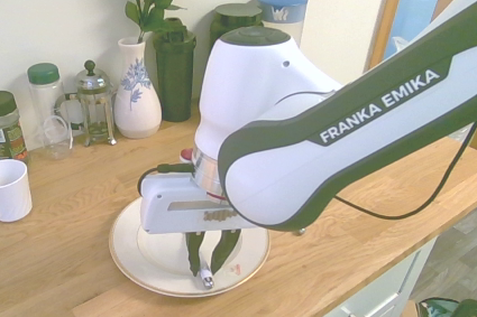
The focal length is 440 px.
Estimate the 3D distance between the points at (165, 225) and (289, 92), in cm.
22.2
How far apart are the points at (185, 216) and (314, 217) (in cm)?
21.5
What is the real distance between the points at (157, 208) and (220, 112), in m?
0.15
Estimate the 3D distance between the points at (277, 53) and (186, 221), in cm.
23.2
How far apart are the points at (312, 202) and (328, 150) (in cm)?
4.3
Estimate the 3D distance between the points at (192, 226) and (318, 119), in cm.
27.2
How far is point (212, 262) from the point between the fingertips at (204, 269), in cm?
1.5
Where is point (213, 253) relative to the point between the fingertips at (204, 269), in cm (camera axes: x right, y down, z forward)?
1.2, -2.4, -1.0
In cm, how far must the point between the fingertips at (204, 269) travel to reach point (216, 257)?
3.3
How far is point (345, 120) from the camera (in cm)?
29.9
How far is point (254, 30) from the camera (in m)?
0.43
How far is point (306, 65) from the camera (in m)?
0.41
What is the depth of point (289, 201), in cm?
33.9
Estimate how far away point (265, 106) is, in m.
0.43
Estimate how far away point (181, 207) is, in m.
0.53
